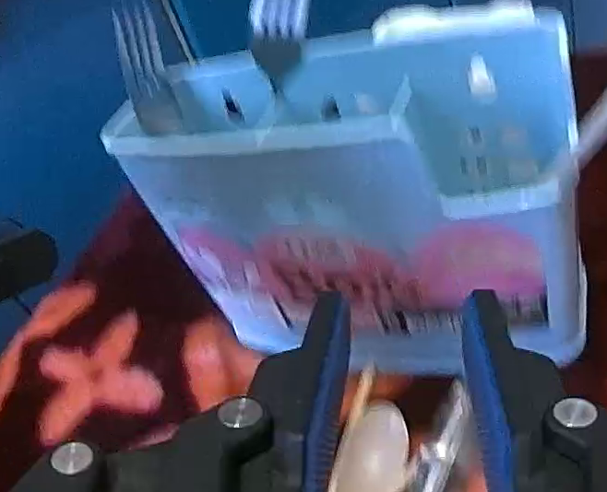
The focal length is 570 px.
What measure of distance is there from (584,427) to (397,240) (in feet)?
0.439

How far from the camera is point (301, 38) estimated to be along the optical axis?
0.228m

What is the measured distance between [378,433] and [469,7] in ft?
3.019

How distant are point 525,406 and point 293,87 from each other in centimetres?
19.4

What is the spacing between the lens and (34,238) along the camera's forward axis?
7.13 inches

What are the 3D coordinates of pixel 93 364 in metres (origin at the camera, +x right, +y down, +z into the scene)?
(-0.136, 0.078, 0.343)

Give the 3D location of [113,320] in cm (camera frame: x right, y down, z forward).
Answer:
(-13.0, 5.3, 36.9)

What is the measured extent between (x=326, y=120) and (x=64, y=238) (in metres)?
0.574

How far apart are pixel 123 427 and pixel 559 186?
25.7cm

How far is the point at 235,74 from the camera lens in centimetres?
25.3

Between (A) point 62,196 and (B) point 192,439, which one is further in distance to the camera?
(A) point 62,196

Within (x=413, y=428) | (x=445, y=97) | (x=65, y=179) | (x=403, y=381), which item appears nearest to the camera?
(x=445, y=97)

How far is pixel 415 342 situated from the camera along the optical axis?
0.254m

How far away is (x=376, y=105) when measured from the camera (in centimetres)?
23.9

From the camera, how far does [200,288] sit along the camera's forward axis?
366 mm

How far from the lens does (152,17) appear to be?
655 millimetres

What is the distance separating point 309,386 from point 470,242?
4.70 inches

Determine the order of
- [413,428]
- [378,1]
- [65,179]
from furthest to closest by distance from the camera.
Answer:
[378,1] → [65,179] → [413,428]

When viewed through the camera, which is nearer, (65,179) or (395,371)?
(395,371)

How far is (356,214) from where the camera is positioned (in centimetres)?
19.9

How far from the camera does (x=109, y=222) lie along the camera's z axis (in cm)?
46.9

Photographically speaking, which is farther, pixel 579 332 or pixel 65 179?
pixel 65 179

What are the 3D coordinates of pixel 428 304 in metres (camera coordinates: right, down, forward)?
(0.051, 0.025, 0.229)
